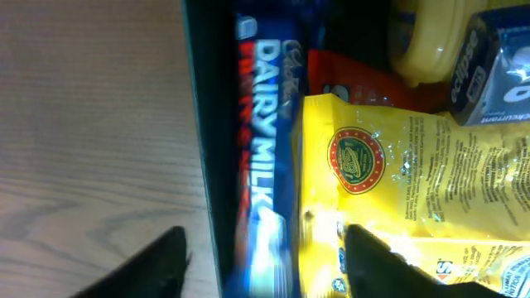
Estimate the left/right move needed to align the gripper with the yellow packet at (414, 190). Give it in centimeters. right: 6.2 centimeters
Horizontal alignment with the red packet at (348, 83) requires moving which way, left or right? right
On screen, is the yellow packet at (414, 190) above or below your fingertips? above
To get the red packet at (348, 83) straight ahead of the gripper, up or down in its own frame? up
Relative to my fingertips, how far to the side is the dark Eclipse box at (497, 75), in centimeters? right: 7.6 centimeters
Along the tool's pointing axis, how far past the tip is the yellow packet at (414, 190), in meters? 0.021 meters
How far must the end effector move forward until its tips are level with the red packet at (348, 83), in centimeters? 7.0 centimeters
